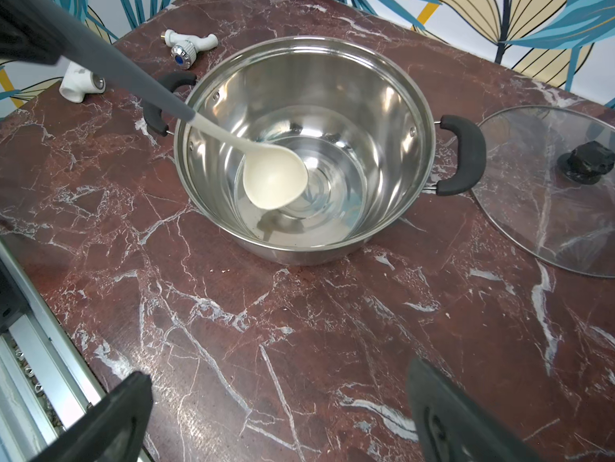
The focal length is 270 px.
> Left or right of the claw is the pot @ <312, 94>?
Right
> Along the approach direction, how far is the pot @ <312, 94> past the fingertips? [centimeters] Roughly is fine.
About 33 cm
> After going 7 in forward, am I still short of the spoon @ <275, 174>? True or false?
True
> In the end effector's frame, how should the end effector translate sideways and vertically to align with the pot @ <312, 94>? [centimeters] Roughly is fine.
Right 4 cm, up 7 cm
